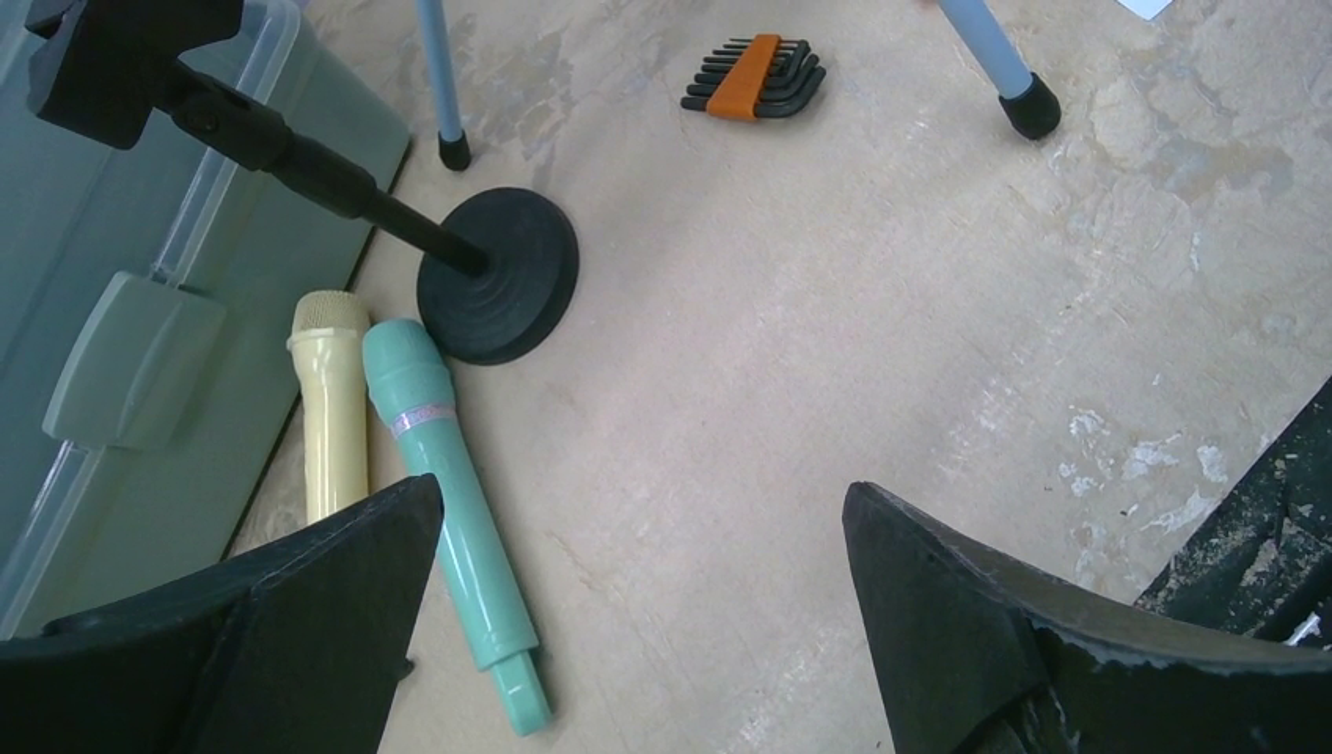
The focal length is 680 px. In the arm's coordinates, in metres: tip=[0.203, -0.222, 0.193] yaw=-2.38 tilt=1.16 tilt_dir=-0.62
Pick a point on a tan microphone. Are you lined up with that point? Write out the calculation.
Tan microphone: pixel (330, 322)
Where the gripper would land if it went straight down: (820, 536)
Gap right in the picture ≈ -0.278 m
Gap up in the picture ≈ 0.129 m
Picture right, in the arm's axes = (cos(yaw), sin(yaw)) = (cos(-2.38), sin(-2.38)) = (-0.724, -0.690)
Picture up, in the arm's axes = (-sin(yaw), cos(yaw)) = (0.690, -0.724)
Move = gap right * picture right + gap up * picture up = -0.278 * (-0.724, -0.690) + 0.129 * (0.690, -0.724) = (0.290, 0.098) m
Goal = tip + move = (0.203, -0.222) + (0.290, 0.098) = (0.493, -0.124) m
Length of the move = sqrt(0.290^2 + 0.098^2) = 0.306 m
Lined up (within 0.02 m)? 0.306 >= 0.02, so no
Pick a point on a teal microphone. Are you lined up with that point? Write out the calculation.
Teal microphone: pixel (409, 380)
Where the gripper would land if it went straight down: (820, 536)
Gap right in the picture ≈ -0.214 m
Gap up in the picture ≈ 0.087 m
Picture right, in the arm's axes = (cos(yaw), sin(yaw)) = (cos(-2.38), sin(-2.38)) = (-0.724, -0.690)
Picture up, in the arm's axes = (-sin(yaw), cos(yaw)) = (0.690, -0.724)
Move = gap right * picture right + gap up * picture up = -0.214 * (-0.724, -0.690) + 0.087 * (0.690, -0.724) = (0.215, 0.085) m
Goal = tip + move = (0.203, -0.222) + (0.215, 0.085) = (0.418, -0.137) m
Length of the move = sqrt(0.215^2 + 0.085^2) = 0.231 m
Lined up (within 0.02 m)? 0.231 >= 0.02, so no
